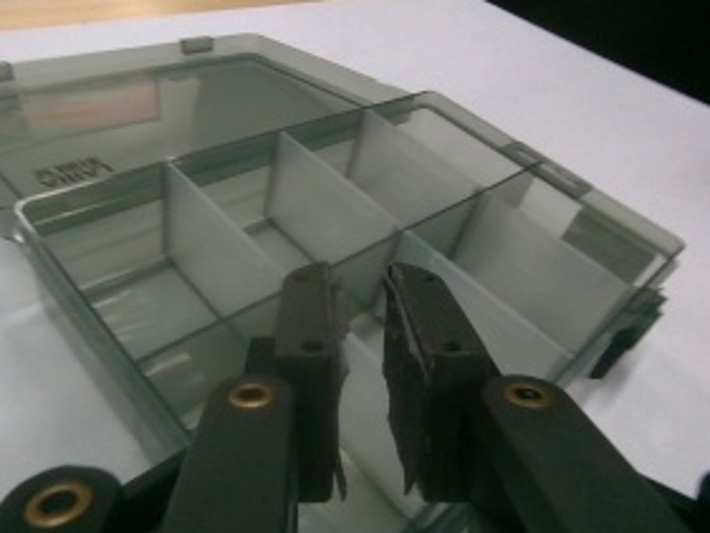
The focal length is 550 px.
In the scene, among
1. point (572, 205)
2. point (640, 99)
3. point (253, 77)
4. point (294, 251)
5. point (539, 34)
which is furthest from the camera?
point (539, 34)

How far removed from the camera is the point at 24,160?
20.4 centimetres

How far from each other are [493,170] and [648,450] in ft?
0.412

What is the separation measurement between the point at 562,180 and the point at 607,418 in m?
0.102

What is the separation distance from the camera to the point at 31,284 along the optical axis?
0.174 meters

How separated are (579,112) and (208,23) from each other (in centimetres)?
26.6

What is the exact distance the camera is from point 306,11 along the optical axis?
1.411 ft

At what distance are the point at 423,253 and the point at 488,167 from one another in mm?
92

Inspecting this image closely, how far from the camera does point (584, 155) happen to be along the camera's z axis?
0.356 meters

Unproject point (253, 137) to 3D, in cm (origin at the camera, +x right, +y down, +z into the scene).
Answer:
(-3.7, -4.7, 19.9)

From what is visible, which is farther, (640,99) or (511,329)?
(640,99)

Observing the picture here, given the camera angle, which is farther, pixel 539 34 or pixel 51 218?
pixel 539 34

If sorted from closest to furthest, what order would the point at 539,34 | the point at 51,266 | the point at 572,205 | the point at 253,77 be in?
the point at 51,266 < the point at 572,205 < the point at 253,77 < the point at 539,34

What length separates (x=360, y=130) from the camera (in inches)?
9.50

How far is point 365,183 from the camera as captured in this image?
0.250 meters

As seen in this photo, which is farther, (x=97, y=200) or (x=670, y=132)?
(x=670, y=132)

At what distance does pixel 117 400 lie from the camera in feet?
0.501

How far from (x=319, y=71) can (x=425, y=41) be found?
0.163m

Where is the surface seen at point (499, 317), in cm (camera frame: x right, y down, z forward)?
(4.2, 1.5, 16.5)

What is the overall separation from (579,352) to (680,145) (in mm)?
313

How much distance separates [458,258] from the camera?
0.230 m

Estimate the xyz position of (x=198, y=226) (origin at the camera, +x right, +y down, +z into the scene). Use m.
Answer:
(-0.051, -0.013, 0.173)

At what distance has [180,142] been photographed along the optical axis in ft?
0.823
